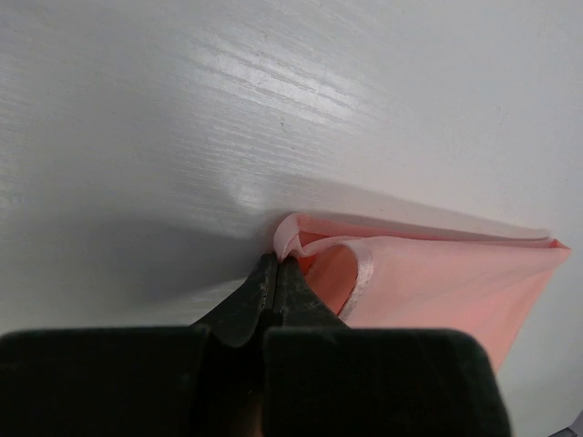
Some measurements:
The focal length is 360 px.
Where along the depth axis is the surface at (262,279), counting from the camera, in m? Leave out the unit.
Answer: 0.112
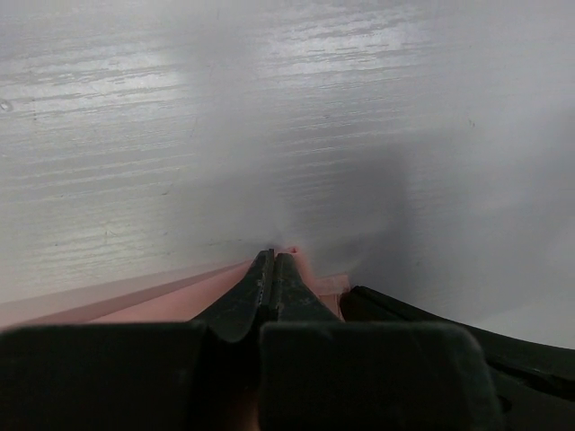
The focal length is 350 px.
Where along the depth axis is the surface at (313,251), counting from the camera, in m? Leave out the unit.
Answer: 0.155
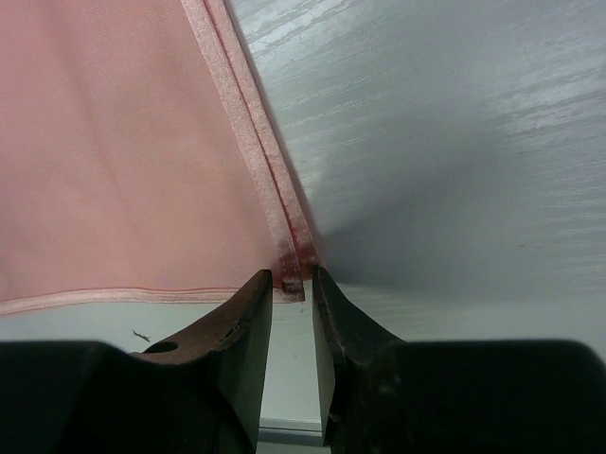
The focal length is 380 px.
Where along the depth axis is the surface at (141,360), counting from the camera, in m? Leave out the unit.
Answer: 0.037
